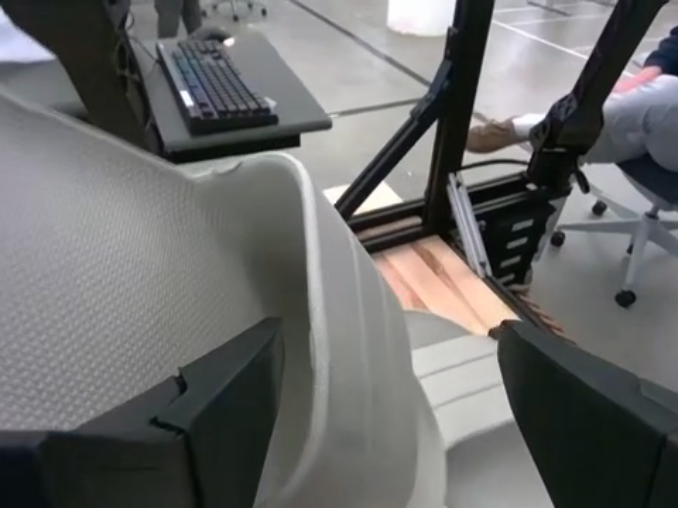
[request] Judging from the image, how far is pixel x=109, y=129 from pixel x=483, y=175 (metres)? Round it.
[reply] Straight line: 0.68 metres.
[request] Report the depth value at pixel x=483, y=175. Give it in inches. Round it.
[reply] Around 35 inches.
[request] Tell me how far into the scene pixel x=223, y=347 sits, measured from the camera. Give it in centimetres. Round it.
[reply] The camera is 9 centimetres from pixel x=223, y=347.
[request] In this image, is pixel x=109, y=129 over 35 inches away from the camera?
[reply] No
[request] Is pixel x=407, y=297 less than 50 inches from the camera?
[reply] Yes
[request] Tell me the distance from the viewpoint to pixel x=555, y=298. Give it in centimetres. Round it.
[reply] That's 179 centimetres.
